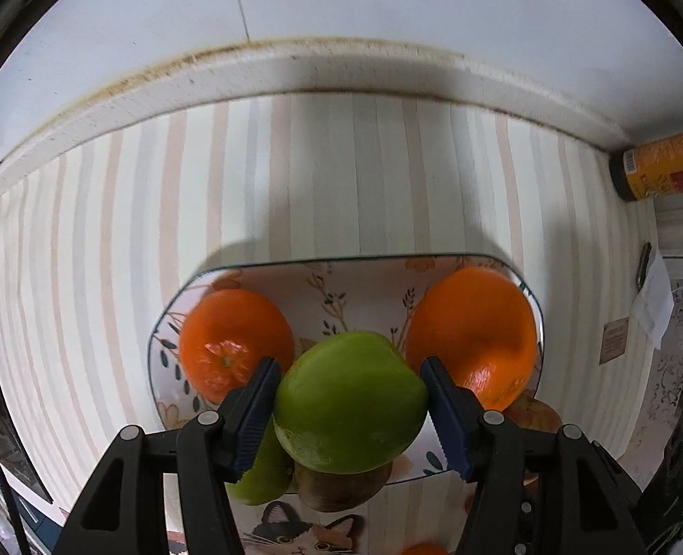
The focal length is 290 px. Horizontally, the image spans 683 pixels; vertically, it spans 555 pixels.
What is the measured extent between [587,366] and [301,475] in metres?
0.30

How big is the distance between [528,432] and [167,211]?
0.756 ft

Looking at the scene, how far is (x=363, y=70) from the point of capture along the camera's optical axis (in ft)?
0.52

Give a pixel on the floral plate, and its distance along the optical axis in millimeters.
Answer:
(347, 282), 167 millimeters

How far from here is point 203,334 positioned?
0.400 ft

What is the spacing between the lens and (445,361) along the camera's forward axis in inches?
4.65

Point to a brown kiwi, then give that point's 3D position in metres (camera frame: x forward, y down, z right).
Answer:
[342,487], at (0.114, 0.104, 0.000)

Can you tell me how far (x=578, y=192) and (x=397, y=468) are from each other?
0.30 m

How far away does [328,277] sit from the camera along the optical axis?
0.533 ft

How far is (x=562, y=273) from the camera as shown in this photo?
0.665 feet

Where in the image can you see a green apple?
(349, 403)

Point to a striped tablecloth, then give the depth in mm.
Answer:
(114, 250), 167 mm

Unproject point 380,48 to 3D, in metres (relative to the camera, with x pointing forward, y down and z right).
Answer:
(0.140, -0.149, 0.024)

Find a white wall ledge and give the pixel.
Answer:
(300, 68)

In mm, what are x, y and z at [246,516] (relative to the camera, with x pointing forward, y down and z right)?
(181, 215, -89)

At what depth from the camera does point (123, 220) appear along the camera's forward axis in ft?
0.55

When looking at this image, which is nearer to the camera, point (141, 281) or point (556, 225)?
point (141, 281)

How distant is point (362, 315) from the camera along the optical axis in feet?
0.58

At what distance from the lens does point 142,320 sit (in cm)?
17.1

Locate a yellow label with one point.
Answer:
[664, 166]

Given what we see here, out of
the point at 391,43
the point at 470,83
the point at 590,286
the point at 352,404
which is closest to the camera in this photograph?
the point at 352,404

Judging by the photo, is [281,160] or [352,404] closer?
[352,404]

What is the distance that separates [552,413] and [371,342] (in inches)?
5.77
